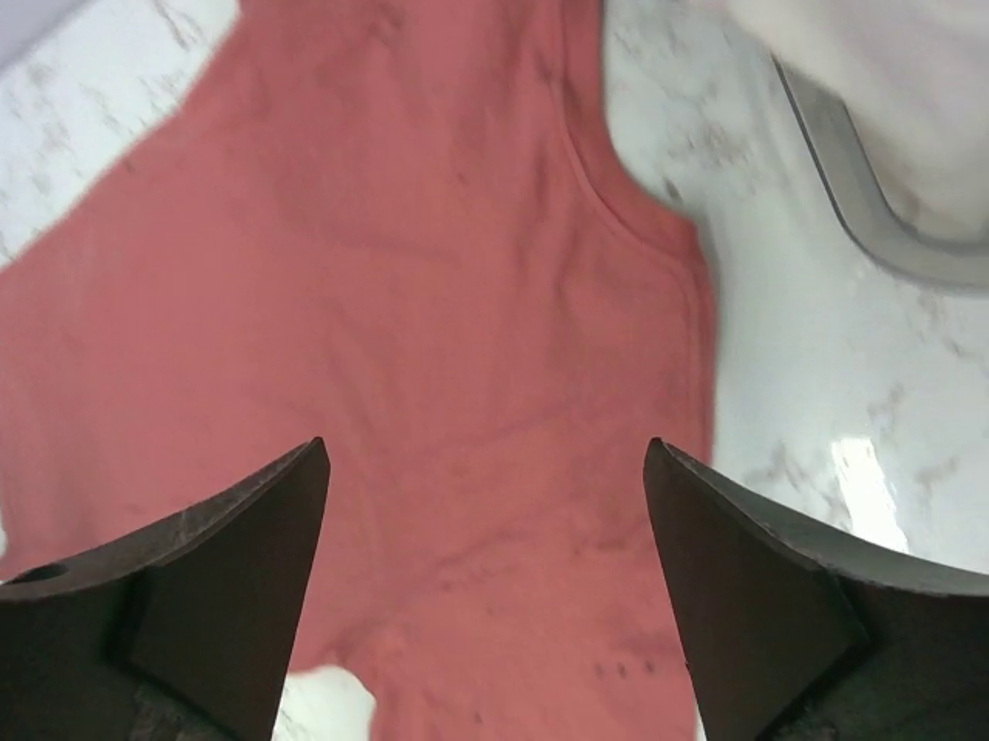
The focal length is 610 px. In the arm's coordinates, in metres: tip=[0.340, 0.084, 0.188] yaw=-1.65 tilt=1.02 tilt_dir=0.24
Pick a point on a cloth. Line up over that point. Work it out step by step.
Cloth: pixel (387, 246)
Where the gripper would land: (642, 436)
Offset right in the image ≈ -0.153 m
Offset up in the image ≈ 0.115 m
Image right, in the arm's axes = (cos(yaw), sin(yaw)) = (cos(-1.65), sin(-1.65)) = (-0.079, -0.997)
Image up, in the arm's axes = (-sin(yaw), cos(yaw)) = (0.997, -0.079)
Move = offset right × image right + offset up × image up = -0.153 × (-0.079, -0.997) + 0.115 × (0.997, -0.079) = (0.127, 0.143) m
Target = tip + move = (0.340, 0.084) + (0.127, 0.143) = (0.467, 0.227) m
Distance to move = √(0.127² + 0.143²) = 0.191 m
Already lined up (within 0.02 m)? 0.191 ≥ 0.02, so no
